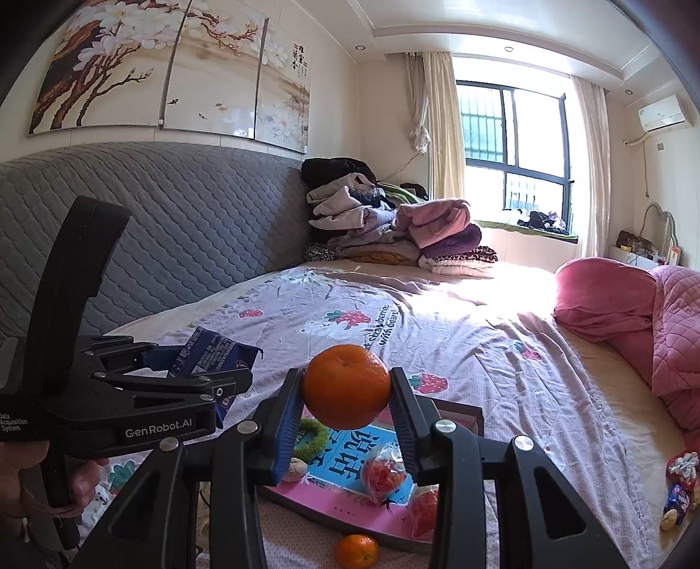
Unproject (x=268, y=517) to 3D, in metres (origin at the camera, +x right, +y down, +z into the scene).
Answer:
(-0.082, 0.221, 0.208)

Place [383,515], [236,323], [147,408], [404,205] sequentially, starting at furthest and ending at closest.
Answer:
[404,205], [236,323], [383,515], [147,408]

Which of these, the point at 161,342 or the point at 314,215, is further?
the point at 314,215

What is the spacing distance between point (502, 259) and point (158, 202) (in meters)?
2.839

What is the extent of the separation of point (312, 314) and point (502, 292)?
70.1 centimetres

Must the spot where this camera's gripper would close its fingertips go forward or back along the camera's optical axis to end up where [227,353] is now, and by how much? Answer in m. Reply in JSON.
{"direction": "forward", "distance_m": 0.043}

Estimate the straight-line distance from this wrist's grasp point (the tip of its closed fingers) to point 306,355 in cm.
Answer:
41.1

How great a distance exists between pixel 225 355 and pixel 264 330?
1.495 ft

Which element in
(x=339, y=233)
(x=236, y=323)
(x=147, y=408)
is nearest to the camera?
(x=147, y=408)

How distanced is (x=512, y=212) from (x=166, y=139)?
3059mm

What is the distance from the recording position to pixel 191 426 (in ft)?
0.319

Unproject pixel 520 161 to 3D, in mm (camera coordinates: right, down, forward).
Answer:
(2171, -1815, 2493)

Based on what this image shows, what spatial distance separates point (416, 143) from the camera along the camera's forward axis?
7.447 feet

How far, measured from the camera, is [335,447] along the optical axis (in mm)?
316

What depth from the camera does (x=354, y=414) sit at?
9.9 centimetres

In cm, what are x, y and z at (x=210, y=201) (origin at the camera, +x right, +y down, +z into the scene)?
(-51.0, -39.1, 85.1)

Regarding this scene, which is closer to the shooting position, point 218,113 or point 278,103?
point 218,113

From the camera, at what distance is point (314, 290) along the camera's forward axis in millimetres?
854

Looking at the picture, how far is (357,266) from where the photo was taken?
121.6cm

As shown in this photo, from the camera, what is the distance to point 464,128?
2.608 m

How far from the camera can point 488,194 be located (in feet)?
9.142

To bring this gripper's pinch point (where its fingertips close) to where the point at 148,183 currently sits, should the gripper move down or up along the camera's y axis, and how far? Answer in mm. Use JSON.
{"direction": "up", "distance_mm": 424}

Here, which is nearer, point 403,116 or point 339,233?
point 339,233

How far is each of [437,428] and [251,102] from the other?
5.461 ft

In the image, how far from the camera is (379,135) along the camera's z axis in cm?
241.1

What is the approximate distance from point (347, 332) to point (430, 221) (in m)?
0.803

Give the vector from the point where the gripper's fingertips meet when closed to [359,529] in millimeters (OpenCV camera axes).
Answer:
(10, 169, 55)
